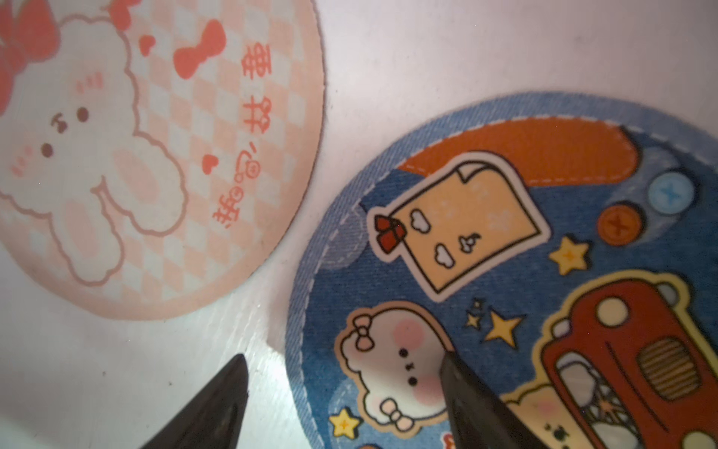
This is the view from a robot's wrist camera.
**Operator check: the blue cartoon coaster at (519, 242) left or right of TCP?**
right

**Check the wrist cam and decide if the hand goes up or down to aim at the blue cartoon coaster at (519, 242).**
up

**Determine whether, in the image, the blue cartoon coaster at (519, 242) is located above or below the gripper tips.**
above

